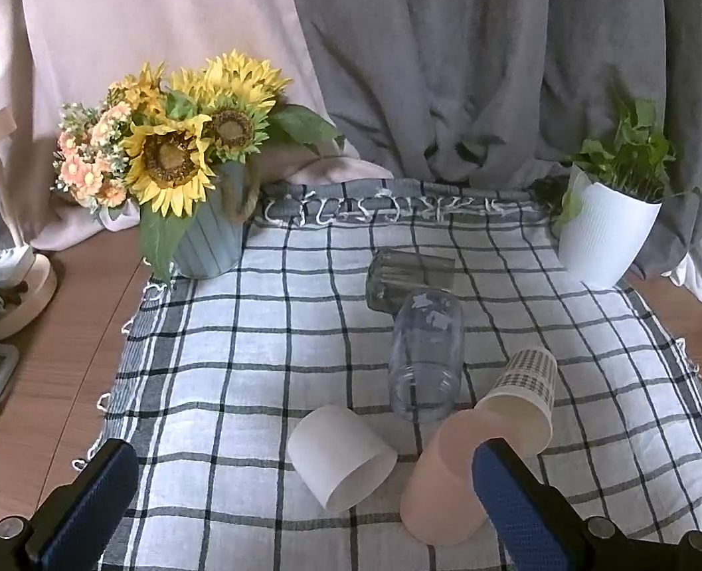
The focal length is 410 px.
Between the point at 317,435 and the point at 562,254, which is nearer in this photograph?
the point at 317,435

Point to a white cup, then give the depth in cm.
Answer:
(341, 458), 26.4 cm

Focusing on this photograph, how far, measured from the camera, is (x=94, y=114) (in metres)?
0.322

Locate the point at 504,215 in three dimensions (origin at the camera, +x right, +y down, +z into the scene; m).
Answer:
(0.253, -0.117, 0.633)

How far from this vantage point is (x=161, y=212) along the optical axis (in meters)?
0.365

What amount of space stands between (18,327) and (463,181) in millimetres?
713

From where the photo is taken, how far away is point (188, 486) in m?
0.296

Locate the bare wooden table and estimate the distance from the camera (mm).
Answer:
(58, 353), 406 mm

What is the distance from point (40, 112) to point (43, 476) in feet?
1.882

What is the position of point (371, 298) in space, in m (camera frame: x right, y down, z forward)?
(0.023, 0.014, 0.457)

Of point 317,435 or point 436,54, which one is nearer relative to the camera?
point 317,435

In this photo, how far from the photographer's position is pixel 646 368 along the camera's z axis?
15.91 inches

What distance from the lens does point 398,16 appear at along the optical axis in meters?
0.431

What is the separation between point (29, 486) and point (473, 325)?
51.4cm

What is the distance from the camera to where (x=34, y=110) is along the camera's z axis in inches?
19.21

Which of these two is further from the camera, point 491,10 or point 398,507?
point 491,10

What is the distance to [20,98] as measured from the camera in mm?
445

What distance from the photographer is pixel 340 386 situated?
38.6 centimetres

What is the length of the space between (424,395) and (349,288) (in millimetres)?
200
